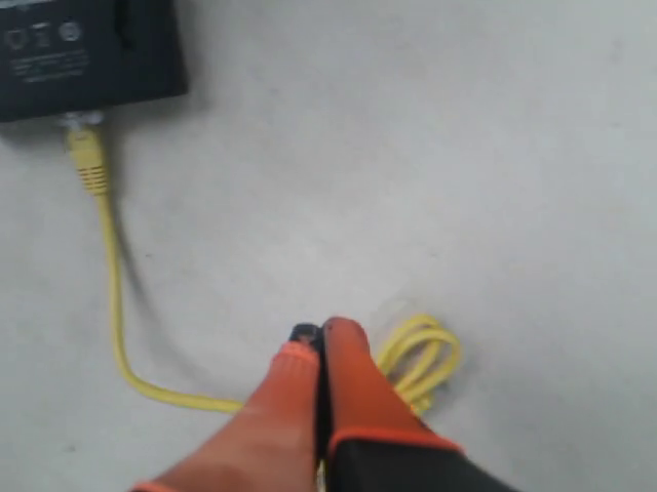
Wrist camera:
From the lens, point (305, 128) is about 219 mm away.
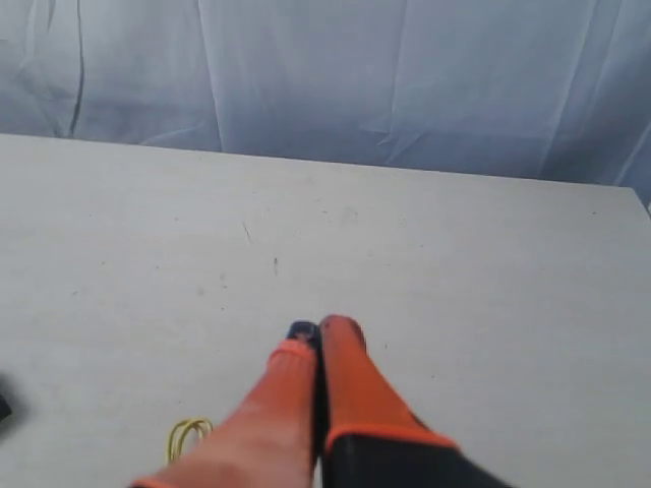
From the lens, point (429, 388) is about 445 mm away.
